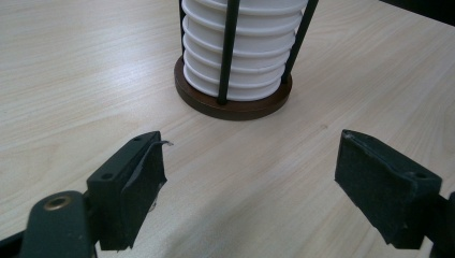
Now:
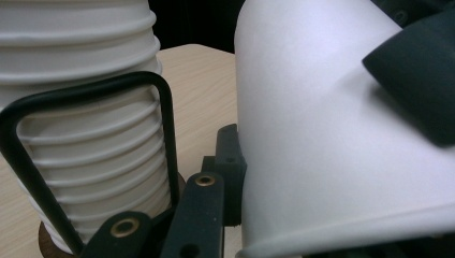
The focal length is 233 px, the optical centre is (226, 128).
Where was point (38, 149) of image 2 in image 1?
out of view
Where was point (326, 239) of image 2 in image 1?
out of view
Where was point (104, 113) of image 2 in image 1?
out of view
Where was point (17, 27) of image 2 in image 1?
out of view
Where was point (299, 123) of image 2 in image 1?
out of view
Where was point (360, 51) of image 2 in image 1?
out of view
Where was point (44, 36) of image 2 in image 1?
out of view
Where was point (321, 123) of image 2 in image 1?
out of view
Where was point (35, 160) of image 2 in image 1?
out of view
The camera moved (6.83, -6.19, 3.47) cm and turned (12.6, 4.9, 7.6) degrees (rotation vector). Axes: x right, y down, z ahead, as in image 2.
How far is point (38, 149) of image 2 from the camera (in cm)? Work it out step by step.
In image 1: out of view, so can't triangulate
Depth ≈ 9.6 cm
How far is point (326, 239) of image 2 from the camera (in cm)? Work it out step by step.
In image 1: out of view, so can't triangulate
Depth ≈ 5.3 cm
